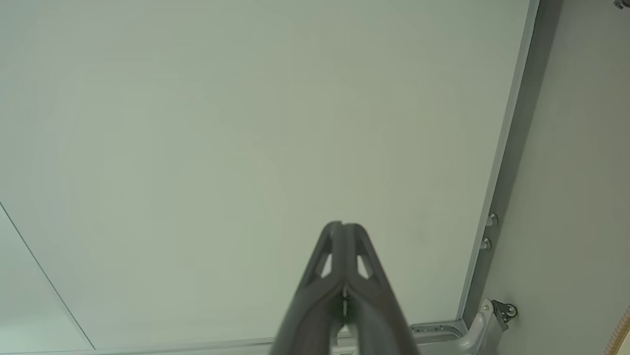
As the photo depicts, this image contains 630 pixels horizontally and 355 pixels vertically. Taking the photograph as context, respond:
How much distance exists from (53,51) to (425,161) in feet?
2.579

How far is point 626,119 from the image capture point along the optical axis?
1.732 ft

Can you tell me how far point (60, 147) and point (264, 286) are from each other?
58.5cm

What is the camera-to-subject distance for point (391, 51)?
69.5 cm

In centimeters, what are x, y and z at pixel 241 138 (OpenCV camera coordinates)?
(-15.8, -8.3, 77.3)

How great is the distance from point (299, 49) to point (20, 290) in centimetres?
98.5

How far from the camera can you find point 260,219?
2.855 feet

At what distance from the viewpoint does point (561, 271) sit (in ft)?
2.259

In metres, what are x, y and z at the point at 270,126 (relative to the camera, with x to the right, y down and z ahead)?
(-0.095, -0.107, 0.764)

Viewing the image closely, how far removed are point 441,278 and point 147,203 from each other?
81.3 cm

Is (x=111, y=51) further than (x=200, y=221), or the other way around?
(x=200, y=221)

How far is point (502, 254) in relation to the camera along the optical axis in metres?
0.916

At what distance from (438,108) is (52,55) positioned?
76.9 cm

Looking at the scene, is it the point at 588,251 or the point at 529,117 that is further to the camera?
the point at 529,117

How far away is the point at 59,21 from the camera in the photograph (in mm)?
666

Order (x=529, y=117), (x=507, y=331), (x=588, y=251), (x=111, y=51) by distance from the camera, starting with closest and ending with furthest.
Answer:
(x=588, y=251), (x=111, y=51), (x=529, y=117), (x=507, y=331)

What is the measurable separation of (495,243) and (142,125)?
3.091 ft

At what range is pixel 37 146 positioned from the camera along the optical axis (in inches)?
30.08

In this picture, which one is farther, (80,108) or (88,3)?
(80,108)

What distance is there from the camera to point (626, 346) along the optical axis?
0.378 m

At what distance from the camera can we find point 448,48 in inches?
27.25

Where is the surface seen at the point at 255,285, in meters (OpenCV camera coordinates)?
(-0.166, 0.304, 0.970)

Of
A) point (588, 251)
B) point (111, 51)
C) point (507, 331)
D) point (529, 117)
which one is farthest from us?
point (507, 331)
